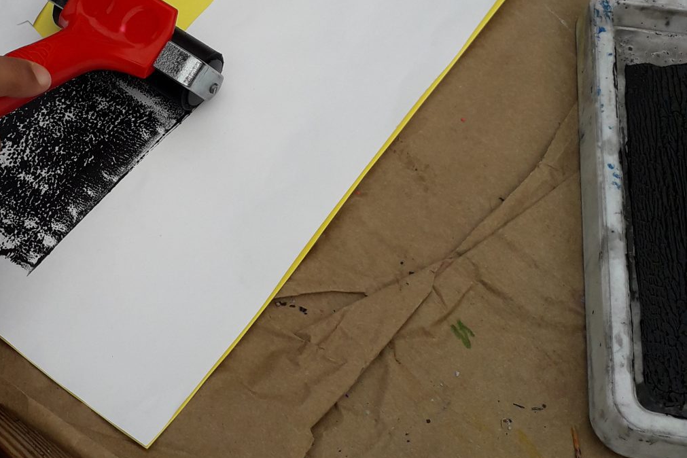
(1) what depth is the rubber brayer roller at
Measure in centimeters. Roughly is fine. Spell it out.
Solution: fifty-six centimetres
